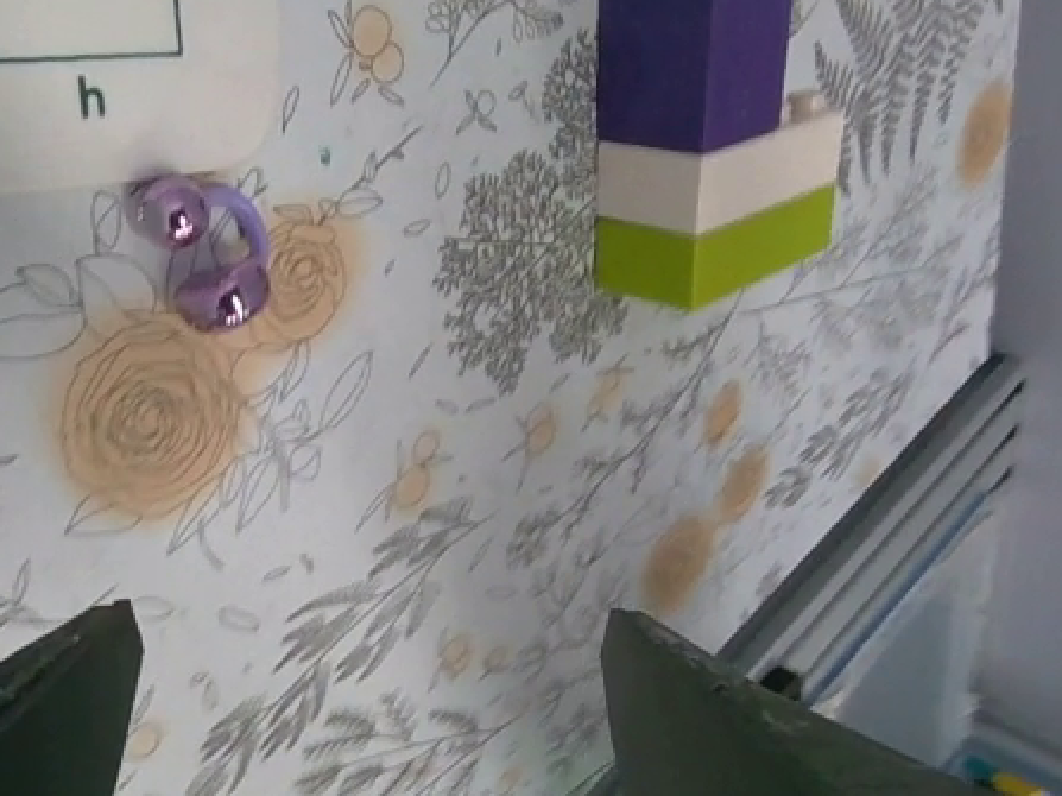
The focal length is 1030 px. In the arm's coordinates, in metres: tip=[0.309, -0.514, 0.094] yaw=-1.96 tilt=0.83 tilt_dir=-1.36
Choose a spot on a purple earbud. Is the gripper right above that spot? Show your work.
Purple earbud: pixel (224, 295)
Going straight down, the gripper lands at: (106, 466)
Offset right in the image ≈ 0.020 m
Offset up in the image ≈ 0.034 m
Image right, in the arm's axes = (cos(yaw), sin(yaw)) = (cos(-1.96), sin(-1.96)) = (-0.379, -0.925)
Image up, in the arm's axes = (-sin(yaw), cos(yaw)) = (0.925, -0.379)
Move = offset right · image right + offset up · image up = 0.020 · (-0.379, -0.925) + 0.034 · (0.925, -0.379) = (0.024, -0.031) m
New position = tip + move = (0.309, -0.514) + (0.024, -0.031) = (0.333, -0.545) m
Length of the move = √(0.024² + (-0.031)²) = 0.039 m
Lined up (within 0.02 m)? 0.039 ≥ 0.02, so no
